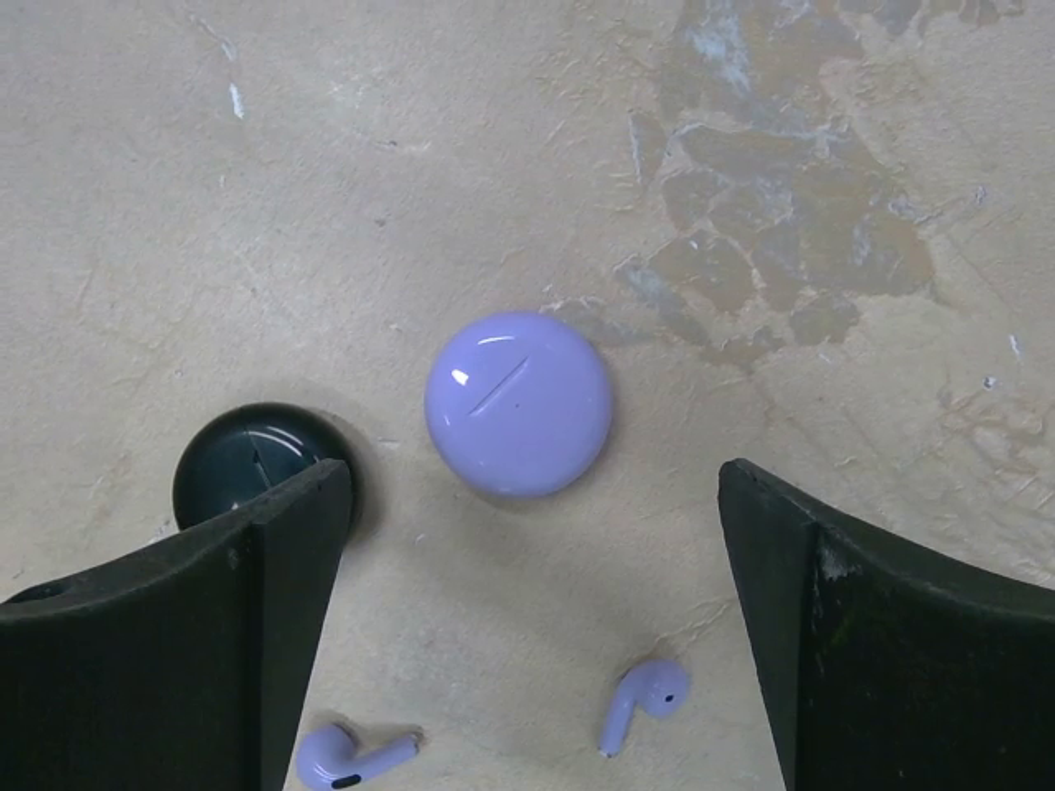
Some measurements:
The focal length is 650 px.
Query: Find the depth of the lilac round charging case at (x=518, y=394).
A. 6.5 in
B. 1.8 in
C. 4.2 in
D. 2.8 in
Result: A
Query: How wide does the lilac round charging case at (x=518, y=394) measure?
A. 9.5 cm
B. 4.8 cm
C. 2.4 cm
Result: B
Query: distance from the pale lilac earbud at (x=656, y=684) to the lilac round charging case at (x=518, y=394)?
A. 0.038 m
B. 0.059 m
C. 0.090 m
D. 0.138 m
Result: C
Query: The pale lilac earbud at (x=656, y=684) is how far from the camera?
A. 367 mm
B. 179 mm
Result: B
